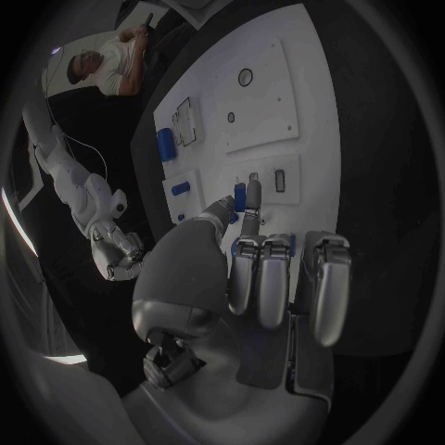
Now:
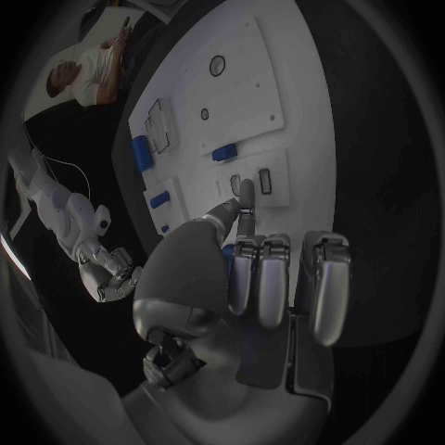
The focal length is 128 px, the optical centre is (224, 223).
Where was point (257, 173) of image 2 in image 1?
[273, 173]
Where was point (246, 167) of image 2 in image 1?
[264, 167]
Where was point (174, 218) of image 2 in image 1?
[192, 207]
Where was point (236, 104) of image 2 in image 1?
[260, 112]
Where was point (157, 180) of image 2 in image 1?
[178, 171]
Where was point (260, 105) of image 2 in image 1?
[280, 116]
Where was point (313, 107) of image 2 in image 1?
[324, 122]
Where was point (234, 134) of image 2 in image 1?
[255, 138]
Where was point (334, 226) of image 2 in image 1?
[337, 226]
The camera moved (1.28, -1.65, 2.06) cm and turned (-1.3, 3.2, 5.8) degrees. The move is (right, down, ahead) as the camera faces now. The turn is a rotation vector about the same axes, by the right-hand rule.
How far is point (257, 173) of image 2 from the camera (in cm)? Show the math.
Same point in image 1: (273, 173)
Lens distortion: too large to triangulate
Depth by eye ≈ 13.4 cm
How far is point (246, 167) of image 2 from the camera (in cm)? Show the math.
Same point in image 1: (264, 167)
Lens distortion: too large to triangulate
Depth by eye ≈ 13.8 cm
